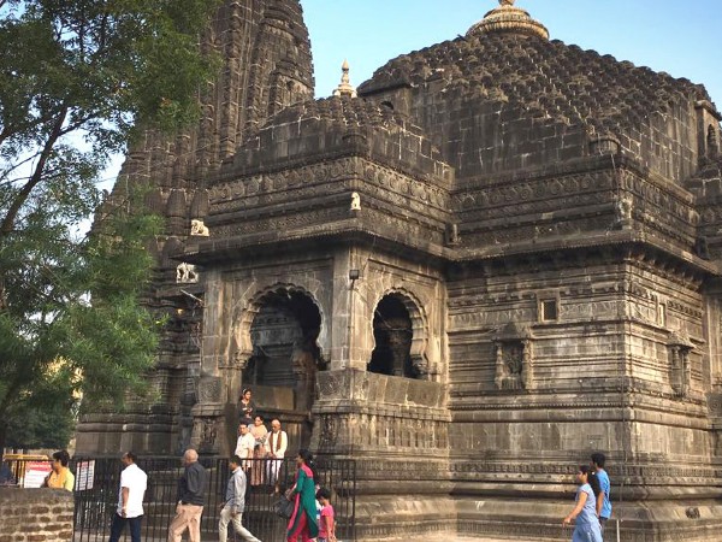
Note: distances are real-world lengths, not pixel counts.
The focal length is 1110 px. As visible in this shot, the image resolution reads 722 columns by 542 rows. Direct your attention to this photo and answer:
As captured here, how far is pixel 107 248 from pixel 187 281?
14820 mm

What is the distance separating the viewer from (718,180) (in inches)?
927

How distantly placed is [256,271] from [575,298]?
6195 millimetres

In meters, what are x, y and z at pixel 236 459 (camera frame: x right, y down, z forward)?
(-1.86, 2.82, 16.66)

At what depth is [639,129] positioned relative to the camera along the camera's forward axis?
74.2 feet

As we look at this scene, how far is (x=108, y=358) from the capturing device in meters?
13.6

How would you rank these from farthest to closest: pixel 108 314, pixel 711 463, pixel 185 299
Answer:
pixel 185 299, pixel 711 463, pixel 108 314

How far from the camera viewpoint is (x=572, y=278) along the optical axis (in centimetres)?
2097

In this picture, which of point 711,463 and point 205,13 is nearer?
point 205,13

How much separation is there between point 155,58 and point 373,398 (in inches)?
313

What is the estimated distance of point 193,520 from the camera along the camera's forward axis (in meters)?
15.6

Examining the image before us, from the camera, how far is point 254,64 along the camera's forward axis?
112 feet

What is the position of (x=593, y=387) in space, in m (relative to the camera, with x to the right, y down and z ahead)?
(4.27, 2.13, 20.16)

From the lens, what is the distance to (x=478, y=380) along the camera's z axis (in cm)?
2177

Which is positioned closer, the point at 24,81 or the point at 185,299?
the point at 24,81

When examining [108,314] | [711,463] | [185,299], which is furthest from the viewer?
[185,299]

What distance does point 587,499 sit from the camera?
1370cm

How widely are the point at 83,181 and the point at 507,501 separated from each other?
10527 mm

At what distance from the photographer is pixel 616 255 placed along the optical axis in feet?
67.1

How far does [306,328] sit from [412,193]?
3947mm

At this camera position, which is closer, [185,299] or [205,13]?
[205,13]

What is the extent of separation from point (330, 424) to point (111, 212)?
6.59 m

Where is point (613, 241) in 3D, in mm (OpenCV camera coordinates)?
(4615, -540, 20104)
